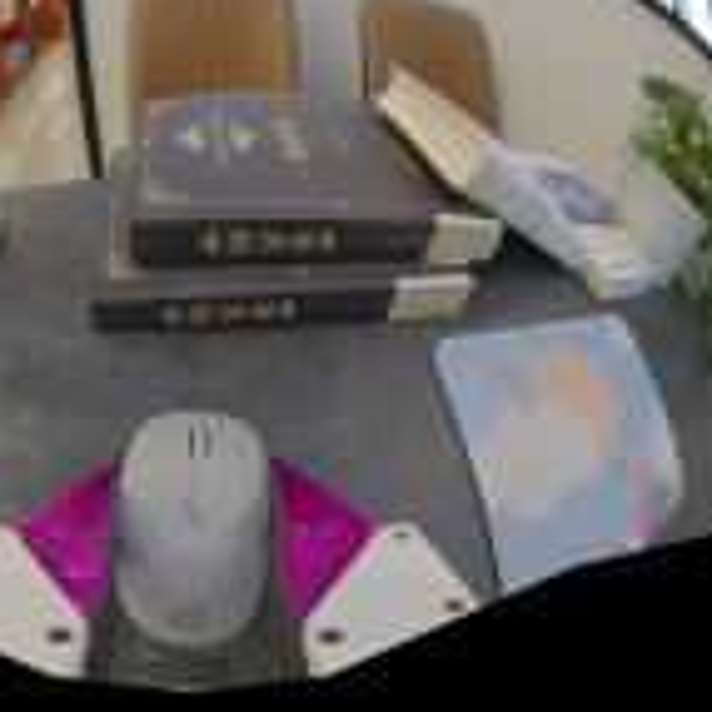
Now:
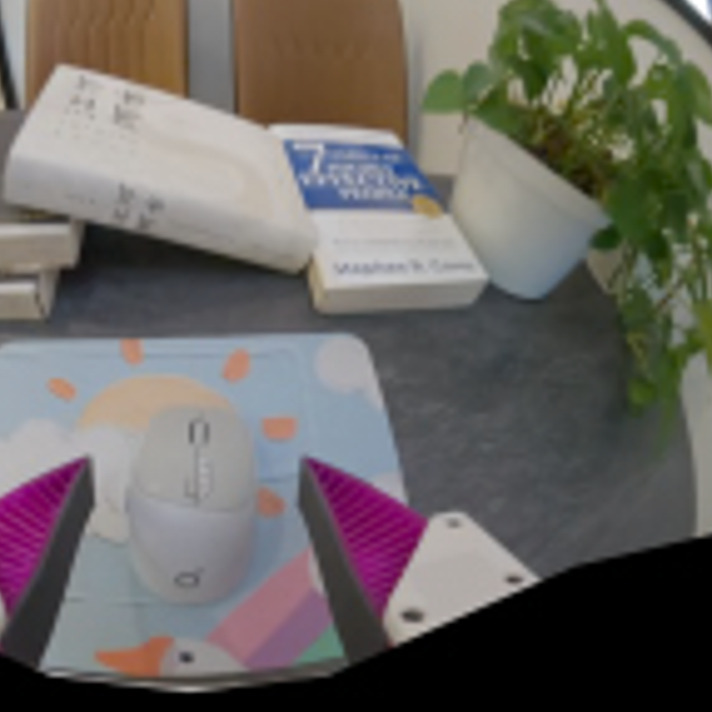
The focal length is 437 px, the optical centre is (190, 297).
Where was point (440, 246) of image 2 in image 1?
[631, 250]
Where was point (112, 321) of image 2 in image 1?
[504, 313]
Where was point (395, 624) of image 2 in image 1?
on the gripper
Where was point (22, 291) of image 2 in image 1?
[460, 284]
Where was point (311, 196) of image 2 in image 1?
[567, 212]
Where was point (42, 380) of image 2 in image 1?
[492, 371]
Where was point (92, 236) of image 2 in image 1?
hidden
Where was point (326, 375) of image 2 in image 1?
[617, 342]
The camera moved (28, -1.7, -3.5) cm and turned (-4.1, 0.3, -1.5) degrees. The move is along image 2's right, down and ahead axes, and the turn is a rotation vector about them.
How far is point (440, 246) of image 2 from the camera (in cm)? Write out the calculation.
Same point in image 1: (631, 250)
Lens distortion: too large to triangulate
Depth ≈ 29.9 cm
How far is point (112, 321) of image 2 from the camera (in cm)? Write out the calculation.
Same point in image 1: (504, 313)
Lens distortion: too large to triangulate
Depth ≈ 29.2 cm
